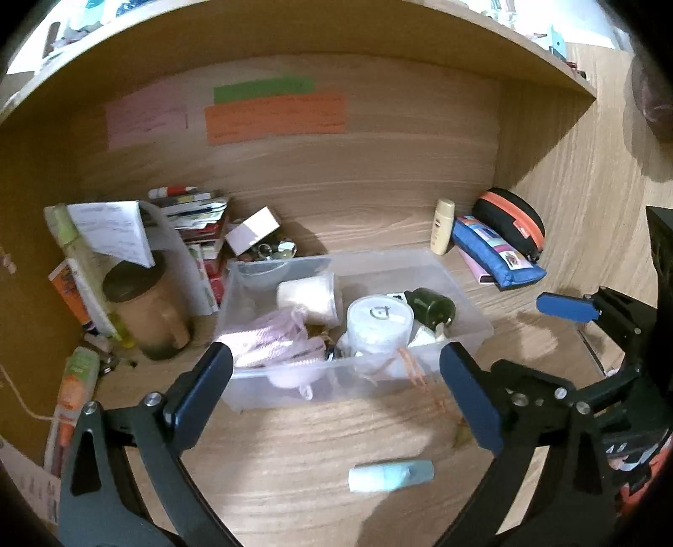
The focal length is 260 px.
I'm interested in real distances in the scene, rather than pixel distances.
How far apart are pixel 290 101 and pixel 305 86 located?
0.031m

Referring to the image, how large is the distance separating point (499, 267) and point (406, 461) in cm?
29.5

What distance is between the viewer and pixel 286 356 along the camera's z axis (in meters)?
0.181

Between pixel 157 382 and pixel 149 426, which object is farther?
pixel 157 382

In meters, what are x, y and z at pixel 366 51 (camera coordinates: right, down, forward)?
(0.043, -0.318, 0.269)

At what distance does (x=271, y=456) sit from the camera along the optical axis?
186 mm

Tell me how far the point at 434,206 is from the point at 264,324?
15.50 inches

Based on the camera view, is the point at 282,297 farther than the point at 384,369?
Yes

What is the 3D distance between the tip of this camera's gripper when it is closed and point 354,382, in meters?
0.108

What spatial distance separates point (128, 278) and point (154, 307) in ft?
0.153

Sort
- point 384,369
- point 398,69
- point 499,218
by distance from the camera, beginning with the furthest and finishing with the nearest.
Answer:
point 499,218, point 398,69, point 384,369

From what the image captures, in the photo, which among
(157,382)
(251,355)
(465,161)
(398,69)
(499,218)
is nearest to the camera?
(251,355)

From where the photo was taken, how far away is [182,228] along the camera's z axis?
0.255 m

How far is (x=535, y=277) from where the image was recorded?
0.332 m

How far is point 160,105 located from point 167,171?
106 millimetres

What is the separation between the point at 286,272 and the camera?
1.044 ft

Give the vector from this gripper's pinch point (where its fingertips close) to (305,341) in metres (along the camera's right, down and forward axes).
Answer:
(-0.024, 0.018, 0.064)

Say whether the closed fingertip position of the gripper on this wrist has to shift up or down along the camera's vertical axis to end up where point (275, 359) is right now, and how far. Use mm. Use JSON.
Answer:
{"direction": "down", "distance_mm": 28}

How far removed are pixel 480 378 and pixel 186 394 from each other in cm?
10.0

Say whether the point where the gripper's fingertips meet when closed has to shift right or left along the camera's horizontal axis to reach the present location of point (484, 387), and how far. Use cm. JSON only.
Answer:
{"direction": "right", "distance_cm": 4.9}

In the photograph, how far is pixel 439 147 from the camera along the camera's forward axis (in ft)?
1.279

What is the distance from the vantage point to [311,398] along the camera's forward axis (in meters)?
0.227

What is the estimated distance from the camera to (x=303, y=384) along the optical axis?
20.4cm

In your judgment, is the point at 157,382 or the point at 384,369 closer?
the point at 384,369

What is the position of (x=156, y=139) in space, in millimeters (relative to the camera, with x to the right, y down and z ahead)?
(-268, -199, 277)

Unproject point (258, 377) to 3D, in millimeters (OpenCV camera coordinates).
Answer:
(-61, 81, 184)

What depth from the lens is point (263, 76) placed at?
0.900 ft
